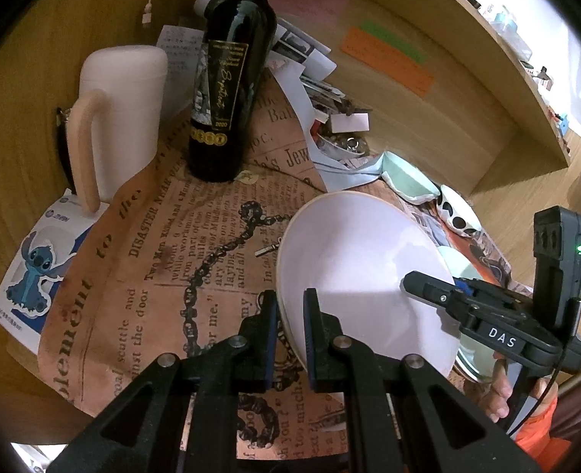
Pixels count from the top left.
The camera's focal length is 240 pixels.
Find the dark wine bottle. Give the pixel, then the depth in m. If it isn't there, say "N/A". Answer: (225,92), 0.187 m
